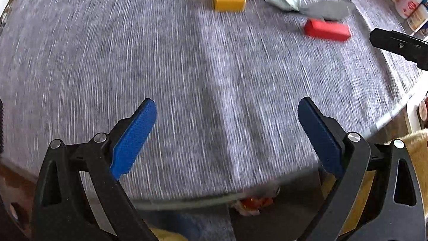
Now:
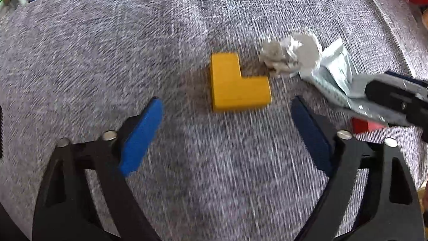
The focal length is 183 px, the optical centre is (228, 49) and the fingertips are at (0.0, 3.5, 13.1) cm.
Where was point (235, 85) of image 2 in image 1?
out of view
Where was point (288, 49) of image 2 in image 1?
out of view
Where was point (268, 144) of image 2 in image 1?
[246, 26]
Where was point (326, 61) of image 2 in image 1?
out of view
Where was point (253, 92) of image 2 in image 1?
out of view
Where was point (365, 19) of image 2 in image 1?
out of view
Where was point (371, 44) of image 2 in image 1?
out of view
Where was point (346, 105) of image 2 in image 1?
[292, 10]
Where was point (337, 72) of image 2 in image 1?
out of view
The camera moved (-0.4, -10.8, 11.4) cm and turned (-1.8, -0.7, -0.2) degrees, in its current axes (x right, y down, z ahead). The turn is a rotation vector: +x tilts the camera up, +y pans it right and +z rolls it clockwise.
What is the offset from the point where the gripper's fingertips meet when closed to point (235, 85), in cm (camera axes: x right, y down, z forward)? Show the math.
In image 1: out of view, so can't triangulate
Depth: about 12.3 cm
Right of the camera = (x - centre x) * depth / focal length = (235 - 228) * 12.3 / 183 = 0.5 cm
Down from the camera = (y - centre y) * depth / focal length = (85 - 49) * 12.3 / 183 = 2.4 cm
From the fingertips = (right, down, depth) - fingertips = (0.5, 2.4, 12.3) - (0.0, 3.5, 13.1) = (0.5, -1.1, -0.8) cm
Would the fingertips close on that exact spot? maybe
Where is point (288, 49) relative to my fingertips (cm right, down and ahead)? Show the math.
In image 1: out of view, so can't triangulate
Depth: about 13.2 cm
Right of the camera: about 4.5 cm
Down from the camera: about 0.1 cm
From the fingertips = (right, down, depth) - fingertips = (4.5, 0.1, 13.2) - (0.0, 3.5, 13.1) = (4.5, -3.4, 0.1) cm
Would the fingertips close on that exact spot? no
